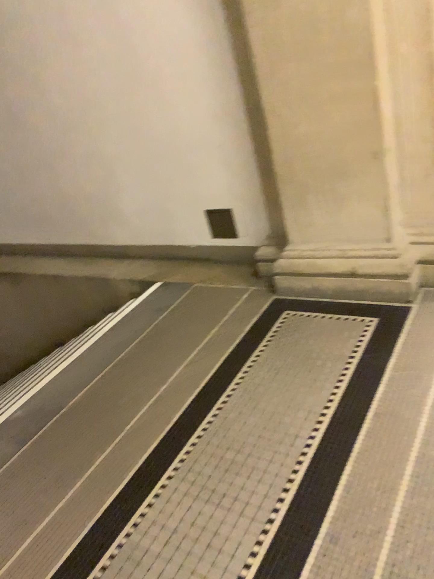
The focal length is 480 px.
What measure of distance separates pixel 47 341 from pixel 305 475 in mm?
3550

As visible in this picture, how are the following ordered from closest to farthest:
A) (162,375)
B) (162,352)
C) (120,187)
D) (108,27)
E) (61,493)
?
(61,493) → (162,375) → (162,352) → (108,27) → (120,187)

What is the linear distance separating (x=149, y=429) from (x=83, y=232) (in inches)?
93.1

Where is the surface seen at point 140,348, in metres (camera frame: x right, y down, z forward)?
(-0.41, 0.35, 2.61)

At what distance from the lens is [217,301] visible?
2.85 meters

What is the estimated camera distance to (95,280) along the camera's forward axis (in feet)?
12.4

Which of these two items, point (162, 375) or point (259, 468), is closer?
point (259, 468)

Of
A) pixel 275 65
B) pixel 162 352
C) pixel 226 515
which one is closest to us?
pixel 226 515

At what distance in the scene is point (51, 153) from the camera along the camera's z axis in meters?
3.66

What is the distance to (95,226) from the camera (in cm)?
384

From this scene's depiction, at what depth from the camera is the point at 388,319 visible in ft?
7.36

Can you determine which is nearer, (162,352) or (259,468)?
(259,468)

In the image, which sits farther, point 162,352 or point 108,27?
point 108,27

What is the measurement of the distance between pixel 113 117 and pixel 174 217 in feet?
2.50

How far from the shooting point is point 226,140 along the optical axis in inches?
110

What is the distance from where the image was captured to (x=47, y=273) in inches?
159

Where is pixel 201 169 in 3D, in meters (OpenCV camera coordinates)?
(-0.09, -0.71, 3.00)

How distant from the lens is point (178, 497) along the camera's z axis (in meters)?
1.66

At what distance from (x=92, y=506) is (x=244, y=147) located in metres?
2.00

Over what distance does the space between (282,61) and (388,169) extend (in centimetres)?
69

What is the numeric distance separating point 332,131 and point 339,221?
0.45m

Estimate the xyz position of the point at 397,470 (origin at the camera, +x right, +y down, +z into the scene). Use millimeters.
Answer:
(579, 595, 1521)

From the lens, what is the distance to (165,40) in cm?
268
